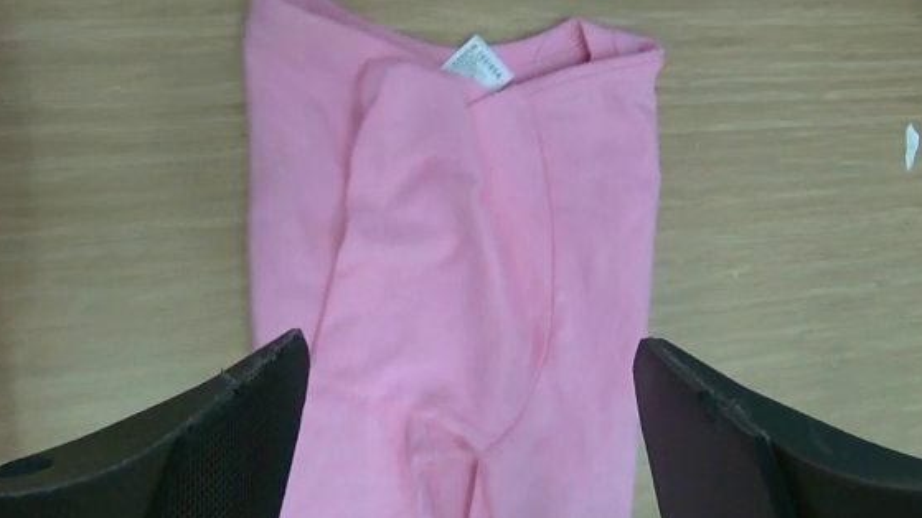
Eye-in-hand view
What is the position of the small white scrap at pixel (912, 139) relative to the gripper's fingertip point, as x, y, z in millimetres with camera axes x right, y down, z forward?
[278, -101, 268]

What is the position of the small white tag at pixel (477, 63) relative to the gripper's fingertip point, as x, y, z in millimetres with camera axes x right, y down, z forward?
[-4, -129, 204]

